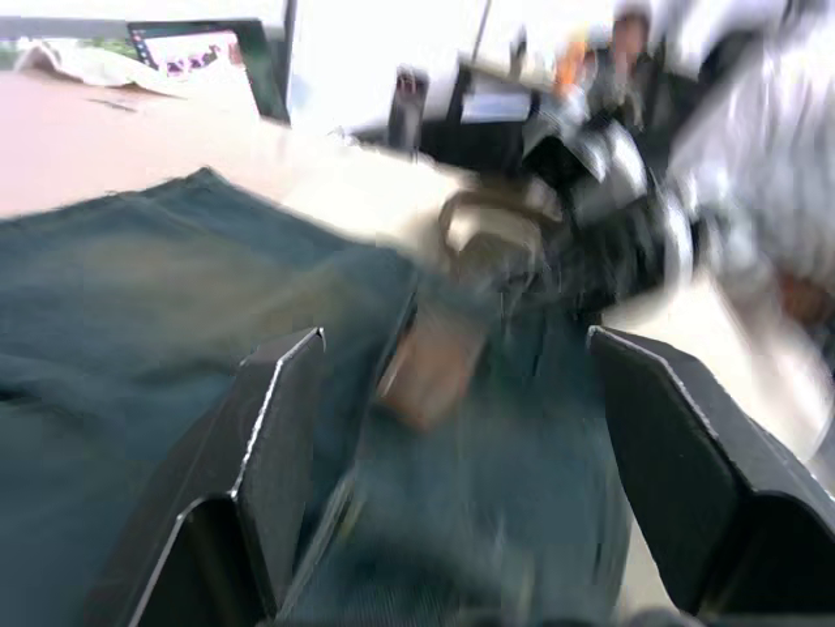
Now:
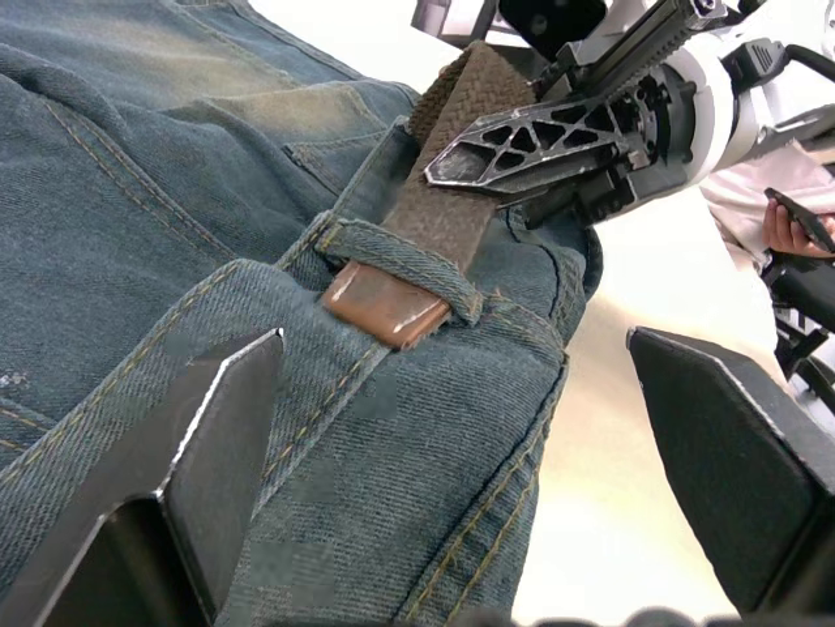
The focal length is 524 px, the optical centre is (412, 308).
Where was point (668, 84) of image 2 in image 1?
hidden
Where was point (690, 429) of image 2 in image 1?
on the gripper
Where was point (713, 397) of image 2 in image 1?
on the gripper
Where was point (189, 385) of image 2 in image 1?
on the gripper
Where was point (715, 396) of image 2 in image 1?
on the gripper
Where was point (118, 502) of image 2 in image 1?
on the gripper
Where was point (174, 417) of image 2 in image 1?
on the gripper
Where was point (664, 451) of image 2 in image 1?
on the gripper
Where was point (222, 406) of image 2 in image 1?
on the gripper
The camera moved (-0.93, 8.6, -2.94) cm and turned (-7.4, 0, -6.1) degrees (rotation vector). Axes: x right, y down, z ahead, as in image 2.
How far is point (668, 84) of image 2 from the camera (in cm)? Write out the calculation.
In image 1: hidden, so can't triangulate
Depth ≈ 19.0 cm
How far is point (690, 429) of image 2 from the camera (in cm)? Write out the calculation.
In image 1: it moves with the camera, so can't triangulate
Depth ≈ 8.1 cm
